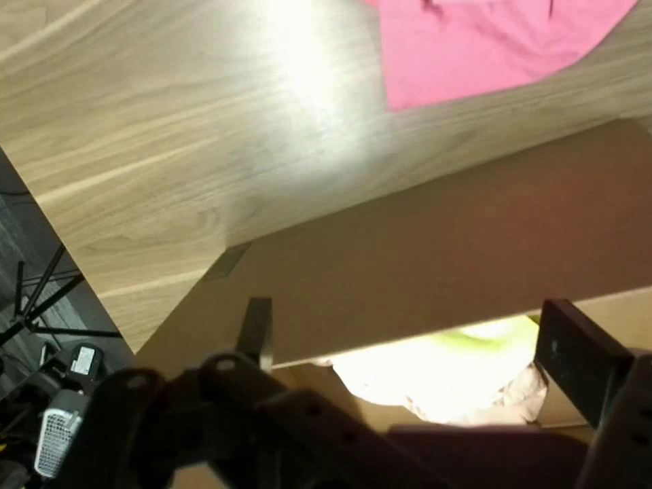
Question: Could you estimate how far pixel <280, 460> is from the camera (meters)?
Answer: ~0.095 m

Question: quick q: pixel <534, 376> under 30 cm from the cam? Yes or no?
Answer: no

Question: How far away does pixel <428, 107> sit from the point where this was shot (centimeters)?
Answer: ~50.0 cm

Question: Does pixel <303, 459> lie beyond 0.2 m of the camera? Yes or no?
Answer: no

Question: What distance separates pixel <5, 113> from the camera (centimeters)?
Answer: ~62.7 cm

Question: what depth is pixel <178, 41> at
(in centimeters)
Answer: ~52.8 cm

